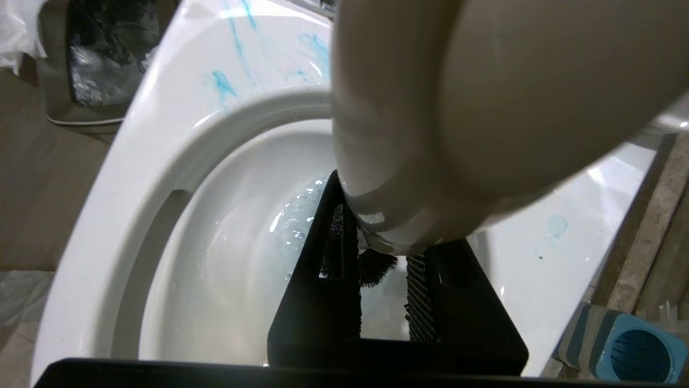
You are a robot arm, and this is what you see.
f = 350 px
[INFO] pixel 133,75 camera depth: 49.0 cm
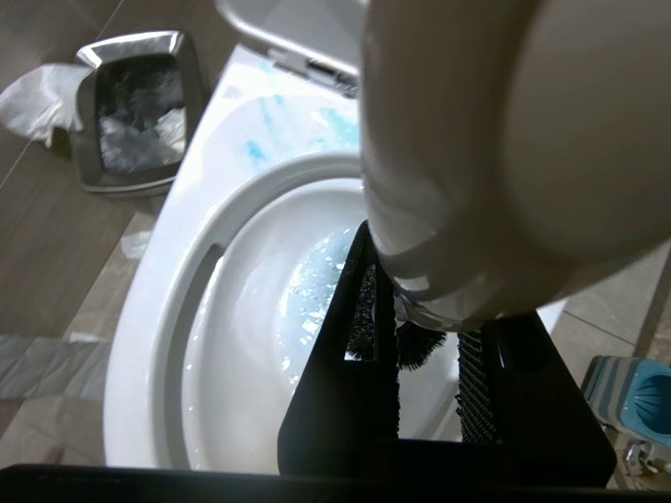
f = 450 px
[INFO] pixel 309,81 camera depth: 45.0 cm
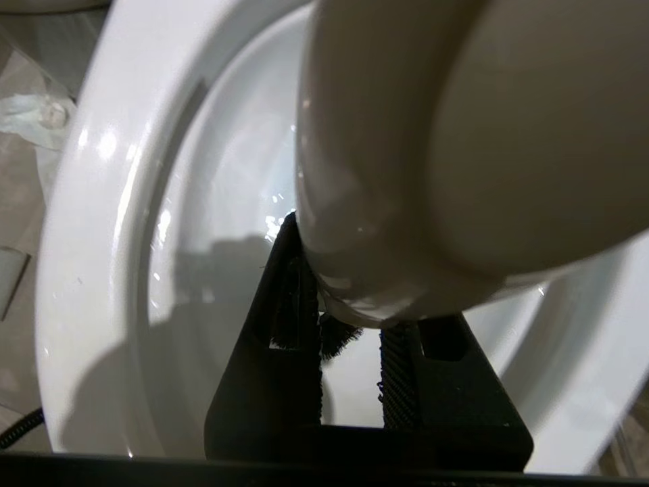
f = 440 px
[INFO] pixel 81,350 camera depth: 21.4 cm
